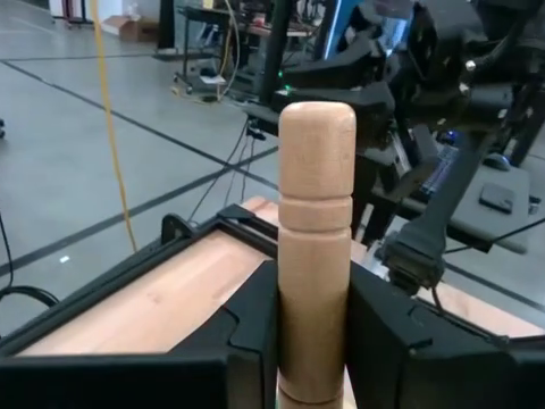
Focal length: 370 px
Input: Tell me how far it is between the spot at pixel (2, 311) and the spot at pixel (325, 50). Report lengths in cm. Roughly is fine. Say it as you would aloud.
Output: one hundred fifty centimetres
Input: Tell me how far it is between the spot at pixel (477, 291) and the spot at pixel (510, 165). Report lengths in cm. Roughly is fine. Say it as you would aloud.
Output: one hundred twenty-three centimetres
Input: Tell me how far it is between the spot at pixel (10, 75) and the spot at pixel (172, 389). Report lengths in cm. Roughly is fine. Say it as you would aloud.
Output: five hundred eight centimetres
Input: Distance of the spot at pixel (325, 50) from the lens (cm)? Roughly is fine. Say it as you would aloud.
Output: eighty-five centimetres
Input: please estimate depth for the spot at pixel (10, 75)
Report lengths in cm. Roughly is fine. Say it as you would aloud.
Output: three hundred ninety-eight centimetres
Input: depth from camera for the spot at pixel (510, 165)
Report lengths in cm. Roughly is fine. Say it as you would aloud.
Output: one hundred twenty-three centimetres
Input: how far away is the spot at pixel (2, 311) from the camera in this shot
Report lengths in cm. Roughly is fine. Say it as you would aloud.
Output: one hundred thirty-nine centimetres
